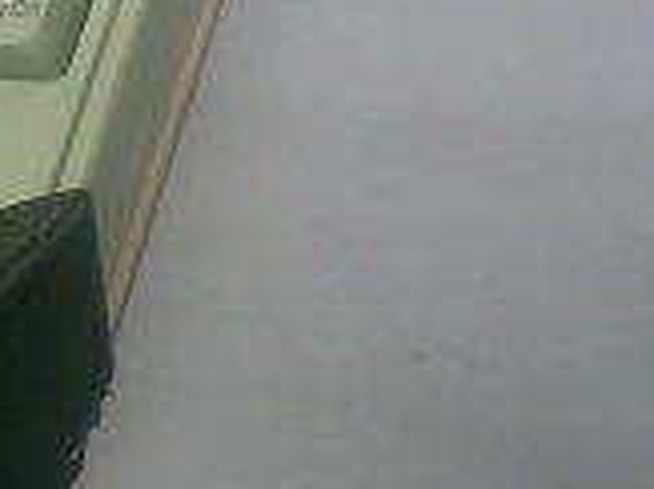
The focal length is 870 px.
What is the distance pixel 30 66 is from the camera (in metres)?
0.147

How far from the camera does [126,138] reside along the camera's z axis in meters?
0.151

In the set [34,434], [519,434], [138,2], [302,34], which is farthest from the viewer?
[302,34]

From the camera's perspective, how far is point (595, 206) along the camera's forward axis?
15.4cm

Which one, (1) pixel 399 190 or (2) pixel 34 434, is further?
(1) pixel 399 190

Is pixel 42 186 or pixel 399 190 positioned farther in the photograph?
pixel 399 190

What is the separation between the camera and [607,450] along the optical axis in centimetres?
13.1

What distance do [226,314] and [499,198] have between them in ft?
0.174

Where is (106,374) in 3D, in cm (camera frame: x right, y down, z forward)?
(-2.4, 1.4, 9.6)

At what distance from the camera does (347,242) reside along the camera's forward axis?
0.156 meters

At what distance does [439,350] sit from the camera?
14.3cm

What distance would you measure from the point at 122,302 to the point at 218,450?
3.1cm

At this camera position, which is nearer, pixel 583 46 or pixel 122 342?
pixel 122 342

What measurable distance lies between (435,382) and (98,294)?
0.064 metres

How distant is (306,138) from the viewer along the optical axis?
169 mm

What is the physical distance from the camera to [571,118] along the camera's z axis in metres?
0.164

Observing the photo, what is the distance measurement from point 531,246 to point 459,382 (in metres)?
0.029

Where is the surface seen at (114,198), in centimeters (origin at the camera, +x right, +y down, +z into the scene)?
(-3.5, -0.8, 14.8)

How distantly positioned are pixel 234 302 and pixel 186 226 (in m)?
0.019

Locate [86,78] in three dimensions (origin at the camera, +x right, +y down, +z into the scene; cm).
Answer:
(-3.9, -2.7, 14.7)

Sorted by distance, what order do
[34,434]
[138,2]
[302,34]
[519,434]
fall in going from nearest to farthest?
[34,434]
[519,434]
[138,2]
[302,34]

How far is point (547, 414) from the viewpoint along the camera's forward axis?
13.5 cm
